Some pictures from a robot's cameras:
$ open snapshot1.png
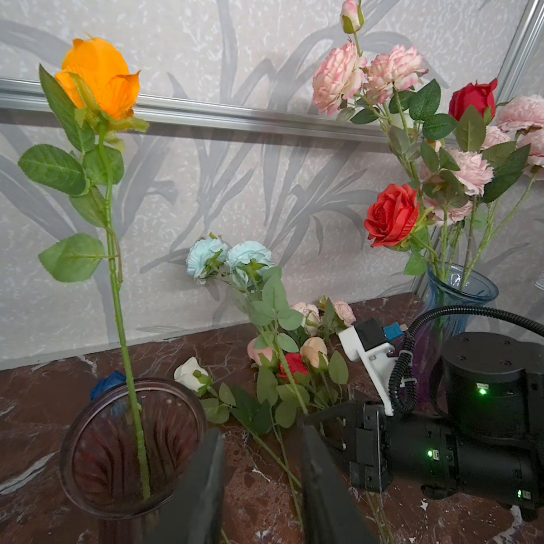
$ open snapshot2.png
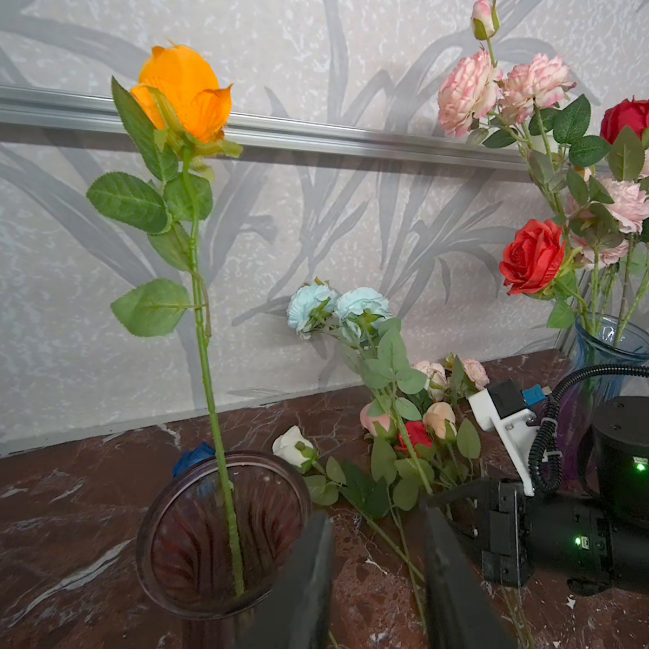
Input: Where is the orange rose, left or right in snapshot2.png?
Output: Left
